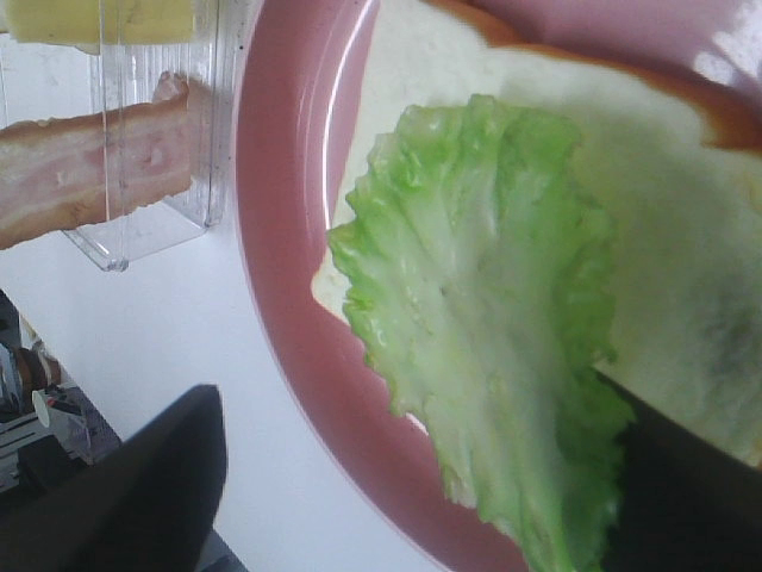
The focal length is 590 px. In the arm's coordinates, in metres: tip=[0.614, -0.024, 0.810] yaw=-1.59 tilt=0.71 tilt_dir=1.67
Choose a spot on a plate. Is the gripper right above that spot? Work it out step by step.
Plate: pixel (307, 50)
Going straight down, the gripper lands at: (541, 291)
Error right in the picture: about -0.088 m
Error up in the picture: about 0.058 m
Picture right, in the arm's axes = (cos(yaw), sin(yaw)) = (cos(-1.59), sin(-1.59)) = (-0.019, -1.000)
Picture up, in the arm's axes = (-sin(yaw), cos(yaw)) = (1.000, -0.019)
Move = error right * picture right + error up * picture up = -0.088 * (-0.019, -1.000) + 0.058 * (1.000, -0.019) = (0.060, 0.087) m
Target = tip + move = (0.614, -0.024) + (0.060, 0.087) = (0.674, 0.063) m
Length of the move = sqrt(0.060^2 + 0.087^2) = 0.106 m
Lined up (within 0.02 m)? 0.106 >= 0.02, so no
